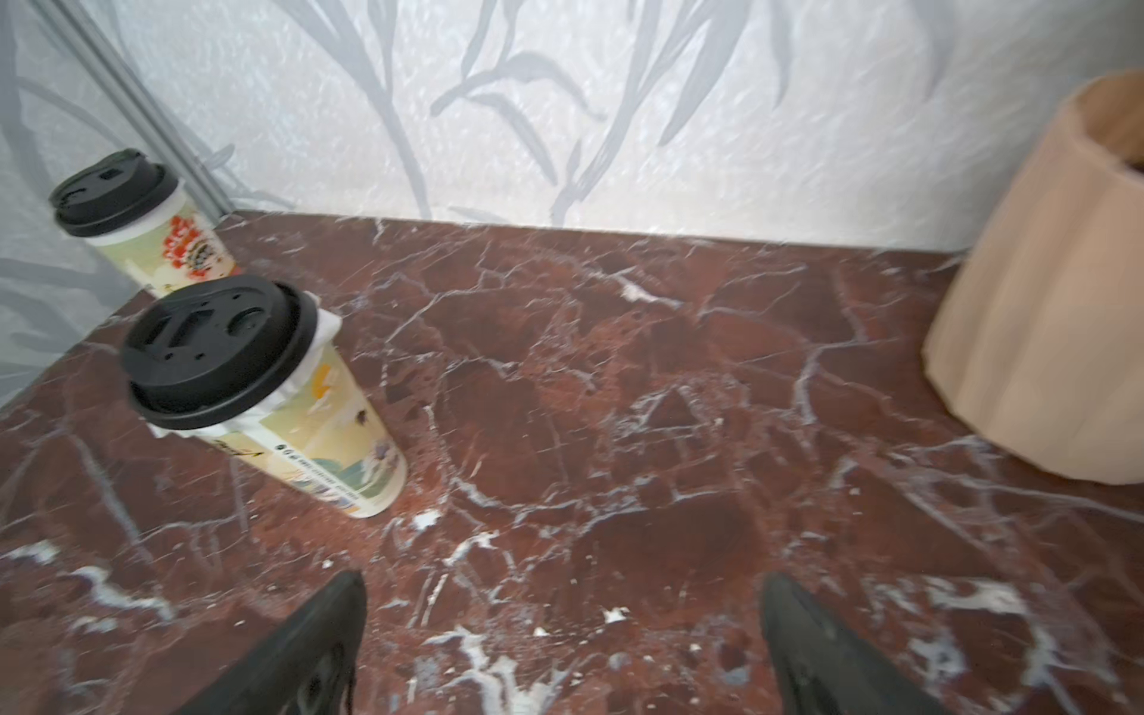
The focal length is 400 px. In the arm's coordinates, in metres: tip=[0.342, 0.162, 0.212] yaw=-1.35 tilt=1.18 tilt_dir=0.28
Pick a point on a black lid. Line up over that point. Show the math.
Black lid: pixel (220, 341)
Spot straight below the gripper: (602, 678)
Error right in the picture ≈ -0.171 m
Error up in the picture ≈ 0.109 m
Picture right, in the arm's axes = (cos(yaw), sin(yaw)) = (cos(-1.35), sin(-1.35)) = (0.219, -0.976)
Picture up, in the arm's axes = (-sin(yaw), cos(yaw)) = (0.976, 0.219)
Move = error right × picture right + error up × picture up = -0.171 × (0.219, -0.976) + 0.109 × (0.976, 0.219) = (0.069, 0.191) m
Target = tip + move = (0.342, 0.162) + (0.069, 0.191) = (0.411, 0.353) m
Distance to move = √(0.069² + 0.191²) = 0.203 m
Already lined up (within 0.02 m)? 0.203 ≥ 0.02, so no
